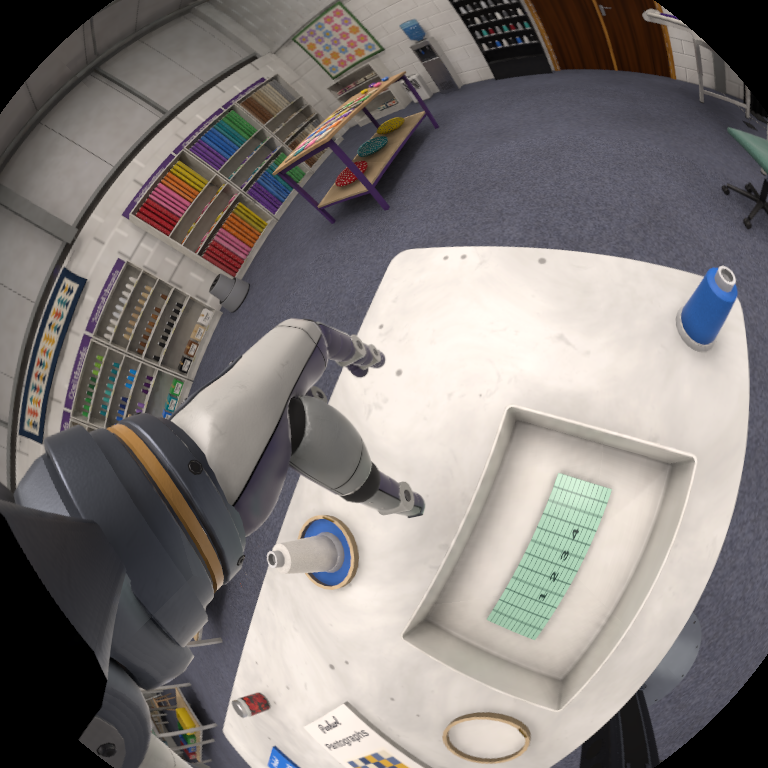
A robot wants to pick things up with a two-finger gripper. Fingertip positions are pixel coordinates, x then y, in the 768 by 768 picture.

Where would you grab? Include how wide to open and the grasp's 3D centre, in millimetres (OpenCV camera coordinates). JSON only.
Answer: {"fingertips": [[690, 278], [741, 313]], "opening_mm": 77, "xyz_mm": [361, -96, 138]}

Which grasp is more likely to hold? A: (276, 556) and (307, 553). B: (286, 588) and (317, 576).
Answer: A

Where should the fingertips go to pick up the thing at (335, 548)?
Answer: [[286, 529], [295, 584]]

